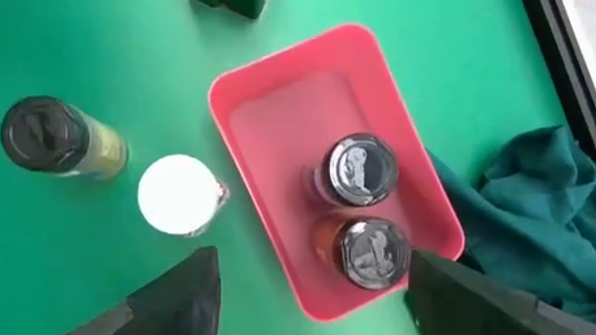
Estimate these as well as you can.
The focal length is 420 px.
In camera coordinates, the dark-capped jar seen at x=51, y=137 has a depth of 9 inches.
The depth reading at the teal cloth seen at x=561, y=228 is 12 inches.
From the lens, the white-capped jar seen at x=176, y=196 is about 10 inches away.
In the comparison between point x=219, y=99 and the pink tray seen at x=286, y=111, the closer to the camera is point x=219, y=99.
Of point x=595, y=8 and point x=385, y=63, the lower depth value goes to point x=385, y=63.
